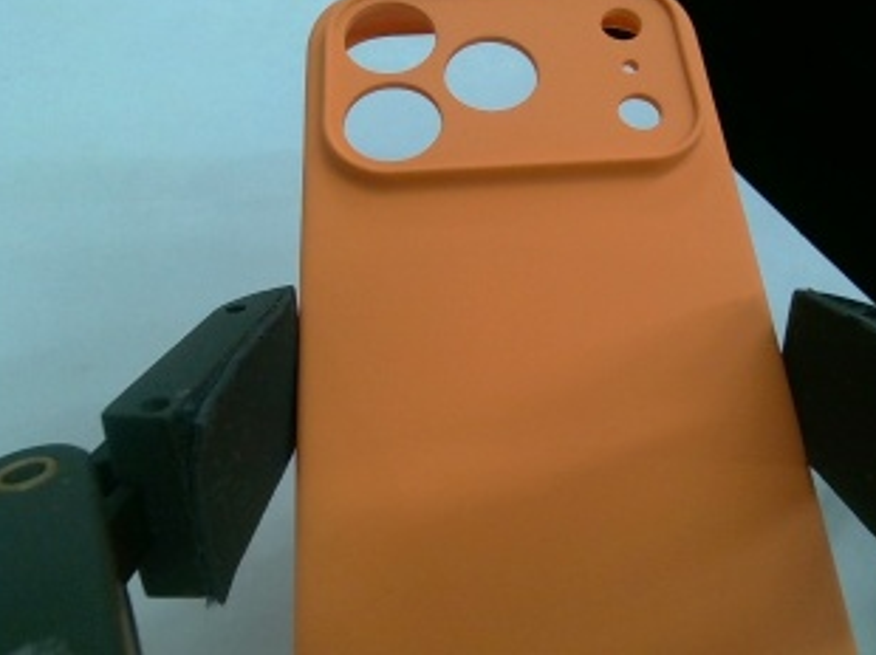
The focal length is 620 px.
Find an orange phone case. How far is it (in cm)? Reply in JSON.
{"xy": [558, 506], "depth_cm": 8.4}
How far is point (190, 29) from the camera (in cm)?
25.9
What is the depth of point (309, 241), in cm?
9.2
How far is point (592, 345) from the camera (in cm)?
8.8
